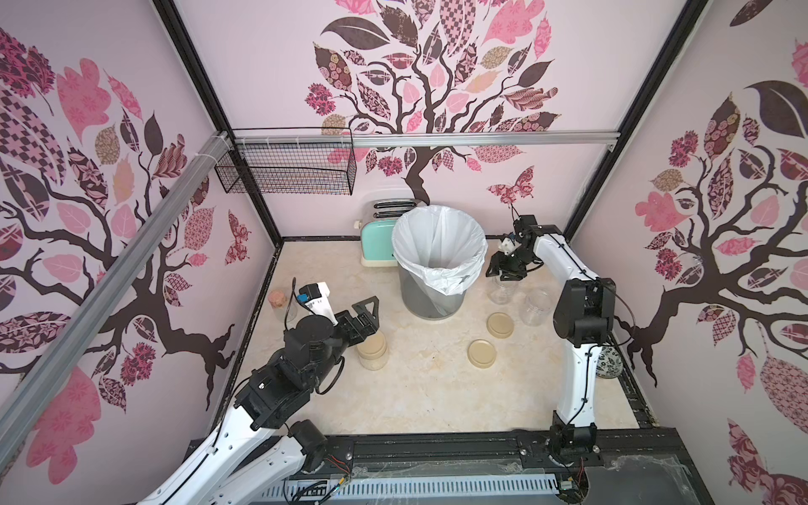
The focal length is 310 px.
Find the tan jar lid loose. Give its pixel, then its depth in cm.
(500, 325), 98.3 cm
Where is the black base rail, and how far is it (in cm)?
(660, 465), 74.0 cm
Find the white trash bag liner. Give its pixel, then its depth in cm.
(447, 248), 98.9 cm
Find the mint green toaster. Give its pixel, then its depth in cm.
(376, 224), 102.2 cm
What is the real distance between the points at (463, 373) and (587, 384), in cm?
34.5
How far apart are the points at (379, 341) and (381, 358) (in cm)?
4.8
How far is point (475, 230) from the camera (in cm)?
88.2
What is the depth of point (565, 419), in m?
0.66
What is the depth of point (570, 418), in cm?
65.0
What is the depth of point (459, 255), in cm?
93.7
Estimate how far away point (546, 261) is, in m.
0.73
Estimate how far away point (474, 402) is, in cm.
84.5
